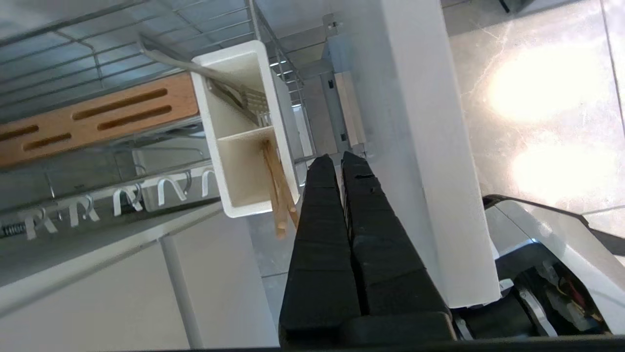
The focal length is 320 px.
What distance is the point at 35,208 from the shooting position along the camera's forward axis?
0.433m

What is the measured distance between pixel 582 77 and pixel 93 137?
101.4 centimetres

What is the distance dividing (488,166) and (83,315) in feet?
2.824

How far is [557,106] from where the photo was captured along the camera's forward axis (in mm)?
778

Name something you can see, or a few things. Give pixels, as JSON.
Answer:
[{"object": "prongs", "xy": [118, 204]}, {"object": "silver utensil", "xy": [234, 88]}, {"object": "white utensil box", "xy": [243, 132]}]

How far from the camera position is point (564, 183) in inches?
31.66

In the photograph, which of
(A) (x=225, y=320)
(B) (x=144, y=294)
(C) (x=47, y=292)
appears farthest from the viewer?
(A) (x=225, y=320)

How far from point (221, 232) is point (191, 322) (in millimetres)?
206

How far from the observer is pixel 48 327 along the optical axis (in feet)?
1.013

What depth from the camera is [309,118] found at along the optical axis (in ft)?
2.820

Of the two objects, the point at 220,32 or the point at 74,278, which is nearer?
the point at 74,278

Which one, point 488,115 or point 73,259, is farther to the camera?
point 488,115

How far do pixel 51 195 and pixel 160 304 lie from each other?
228 millimetres

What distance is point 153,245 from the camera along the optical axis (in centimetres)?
48.7

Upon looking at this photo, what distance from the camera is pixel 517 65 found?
2.532 feet

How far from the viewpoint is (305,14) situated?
0.637m

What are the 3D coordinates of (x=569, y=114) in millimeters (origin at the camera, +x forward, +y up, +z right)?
(780, 168, 639)

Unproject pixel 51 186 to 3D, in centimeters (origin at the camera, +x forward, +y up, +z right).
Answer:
(46.4, -0.7, -38.2)
